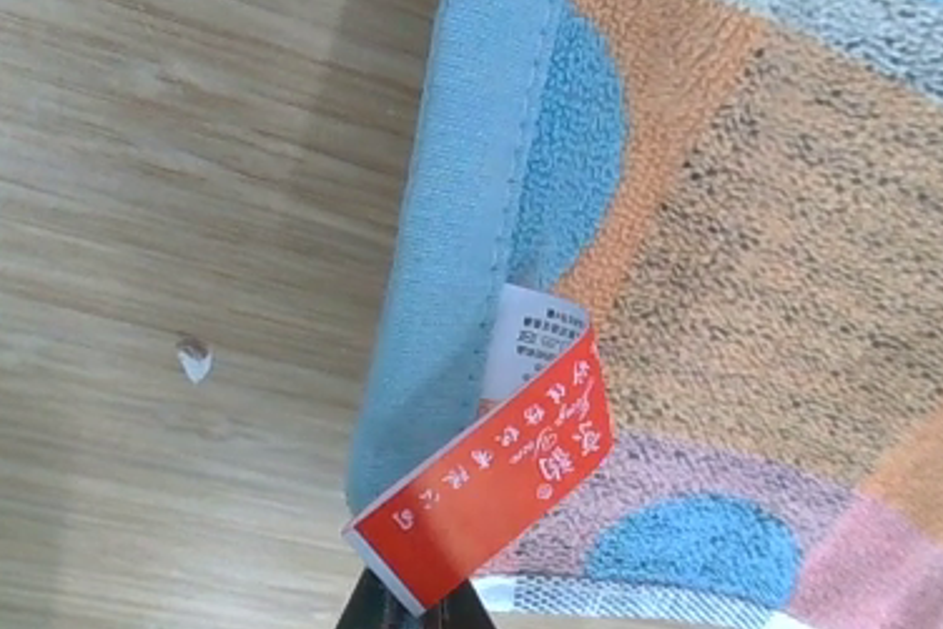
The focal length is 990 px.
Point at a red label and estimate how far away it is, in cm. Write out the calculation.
Location: (470, 502)
Opposite edges: (378, 574), (602, 393)
Apparent span = sqrt((602 - 378)^2 + (574 - 393)^2) = 288 px
Real span: about 4.1 cm
Distance = focal length * real span / apparent span = 990 * 4.1 / 288 = 14.1 cm
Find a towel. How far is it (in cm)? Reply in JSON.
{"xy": [866, 139], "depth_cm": 13.9}
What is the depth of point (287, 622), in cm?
18.1
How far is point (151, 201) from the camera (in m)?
0.135
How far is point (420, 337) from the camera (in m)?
0.138
